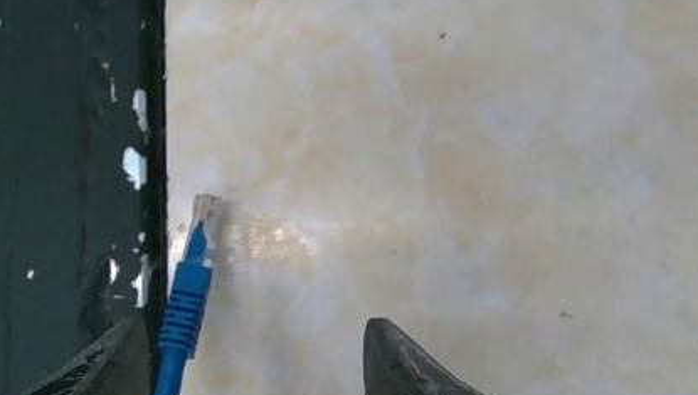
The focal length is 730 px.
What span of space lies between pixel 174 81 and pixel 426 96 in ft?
0.234

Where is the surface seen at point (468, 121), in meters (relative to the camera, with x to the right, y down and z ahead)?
(0.032, -0.021, 0.206)

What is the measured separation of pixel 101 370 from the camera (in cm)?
10.6

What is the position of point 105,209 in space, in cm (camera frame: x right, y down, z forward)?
(-6.9, 0.3, 20.0)

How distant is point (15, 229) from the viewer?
0.197m

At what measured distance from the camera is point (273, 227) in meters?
0.202

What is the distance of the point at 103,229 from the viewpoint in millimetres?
199

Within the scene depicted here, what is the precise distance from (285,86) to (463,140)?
0.170 feet

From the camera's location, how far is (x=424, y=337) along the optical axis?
200 millimetres

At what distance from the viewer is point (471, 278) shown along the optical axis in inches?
7.93

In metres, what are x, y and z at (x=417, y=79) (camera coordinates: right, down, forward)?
(0.018, -0.032, 0.207)

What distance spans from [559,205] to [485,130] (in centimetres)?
2.9

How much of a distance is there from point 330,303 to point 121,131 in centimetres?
7.6

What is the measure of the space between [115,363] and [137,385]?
1.6 cm

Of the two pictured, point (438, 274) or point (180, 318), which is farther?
point (438, 274)

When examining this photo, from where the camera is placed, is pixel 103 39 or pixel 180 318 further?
pixel 103 39

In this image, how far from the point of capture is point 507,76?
20.7cm

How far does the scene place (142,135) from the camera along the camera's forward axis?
0.666ft

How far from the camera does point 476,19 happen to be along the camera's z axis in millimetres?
209

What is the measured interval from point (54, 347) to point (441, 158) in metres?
0.120
